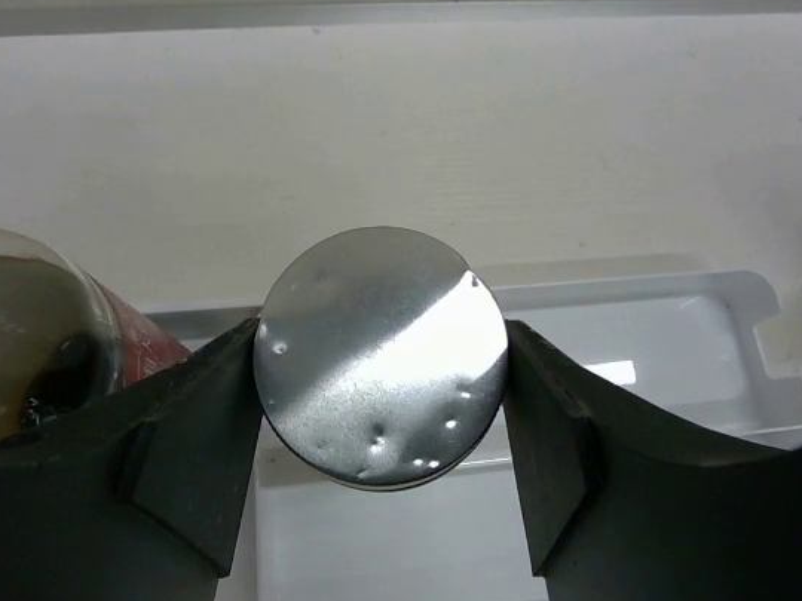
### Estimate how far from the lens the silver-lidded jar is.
~12.3 centimetres

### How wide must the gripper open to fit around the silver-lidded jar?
~5.4 centimetres

